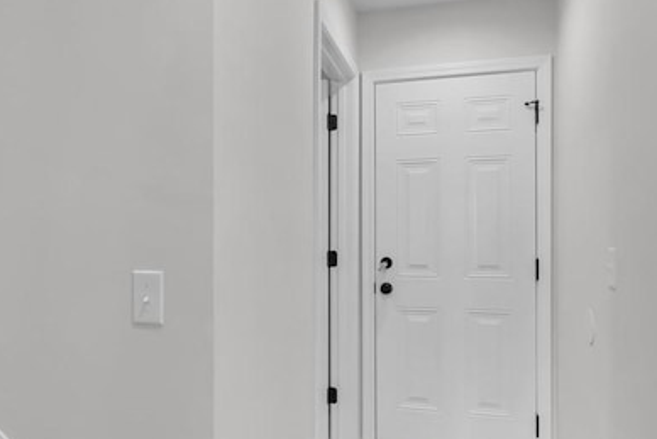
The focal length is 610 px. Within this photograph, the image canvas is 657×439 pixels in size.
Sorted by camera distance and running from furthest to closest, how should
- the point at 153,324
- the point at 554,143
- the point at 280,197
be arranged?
the point at 554,143 → the point at 280,197 → the point at 153,324

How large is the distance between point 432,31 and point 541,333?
5.29ft

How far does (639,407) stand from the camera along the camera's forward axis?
5.47 feet

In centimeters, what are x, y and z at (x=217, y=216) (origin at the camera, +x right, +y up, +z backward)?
(-26, 1, -138)

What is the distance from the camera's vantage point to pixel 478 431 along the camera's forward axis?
3.16m

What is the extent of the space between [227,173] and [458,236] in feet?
6.43

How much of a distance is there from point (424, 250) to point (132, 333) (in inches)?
79.9

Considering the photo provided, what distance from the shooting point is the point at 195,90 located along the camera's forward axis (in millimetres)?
1378

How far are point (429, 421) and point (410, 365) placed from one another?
301 millimetres

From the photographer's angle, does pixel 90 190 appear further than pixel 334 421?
No

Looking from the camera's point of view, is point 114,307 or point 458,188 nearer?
point 114,307

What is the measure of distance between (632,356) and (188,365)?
1200 mm

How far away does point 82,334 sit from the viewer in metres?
1.46

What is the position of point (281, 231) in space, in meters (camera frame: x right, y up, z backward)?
(-0.15, -0.04, -1.91)

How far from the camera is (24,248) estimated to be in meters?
1.50

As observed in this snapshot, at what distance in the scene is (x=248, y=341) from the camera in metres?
1.59

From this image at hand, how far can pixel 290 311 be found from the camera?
1.99 metres

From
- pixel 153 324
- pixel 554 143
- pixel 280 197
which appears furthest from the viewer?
pixel 554 143

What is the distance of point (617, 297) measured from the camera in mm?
1906

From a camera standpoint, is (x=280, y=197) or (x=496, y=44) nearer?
(x=280, y=197)

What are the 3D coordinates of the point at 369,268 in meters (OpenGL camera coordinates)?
(0.21, -0.26, -3.25)

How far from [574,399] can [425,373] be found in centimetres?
81

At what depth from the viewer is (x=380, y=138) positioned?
3264mm
